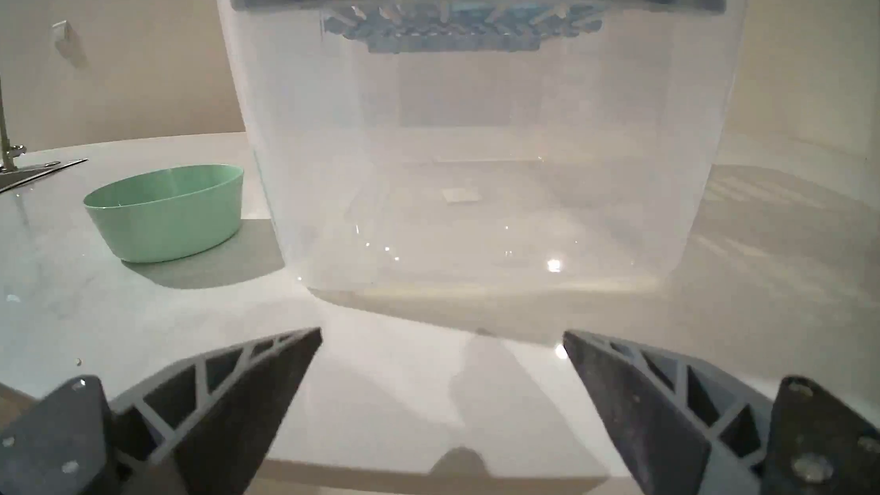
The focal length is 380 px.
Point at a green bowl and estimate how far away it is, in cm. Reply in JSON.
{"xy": [166, 212], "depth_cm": 22.8}
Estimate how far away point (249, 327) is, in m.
0.184
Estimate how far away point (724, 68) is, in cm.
16.2
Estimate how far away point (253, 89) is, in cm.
16.2
